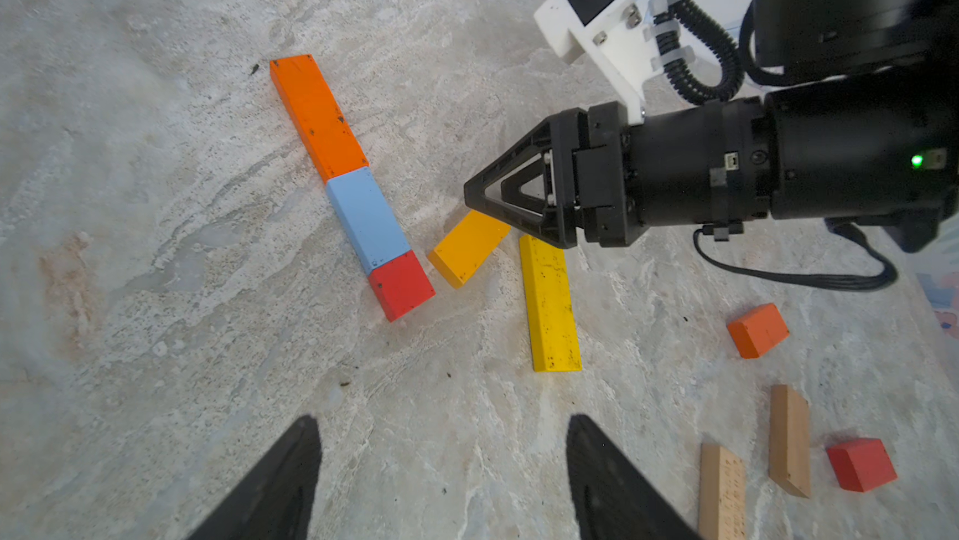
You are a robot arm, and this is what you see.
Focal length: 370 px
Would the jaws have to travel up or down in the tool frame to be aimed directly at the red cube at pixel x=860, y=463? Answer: Down.
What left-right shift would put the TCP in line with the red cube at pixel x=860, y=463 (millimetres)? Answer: Right 355mm.
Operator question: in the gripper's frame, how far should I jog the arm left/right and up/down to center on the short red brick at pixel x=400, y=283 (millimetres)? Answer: Left 27mm; down 45mm.
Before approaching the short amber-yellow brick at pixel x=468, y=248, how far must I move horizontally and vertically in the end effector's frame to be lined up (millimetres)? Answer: Right 15mm; down 41mm.
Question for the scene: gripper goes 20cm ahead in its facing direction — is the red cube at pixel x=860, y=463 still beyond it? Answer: No.
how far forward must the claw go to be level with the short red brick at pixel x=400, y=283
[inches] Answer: ~4.7in.
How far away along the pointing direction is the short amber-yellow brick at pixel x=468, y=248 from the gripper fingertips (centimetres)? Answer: ~15.1cm.
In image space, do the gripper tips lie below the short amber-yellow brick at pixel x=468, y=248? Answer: Yes.
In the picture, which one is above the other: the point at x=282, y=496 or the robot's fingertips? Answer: The robot's fingertips.
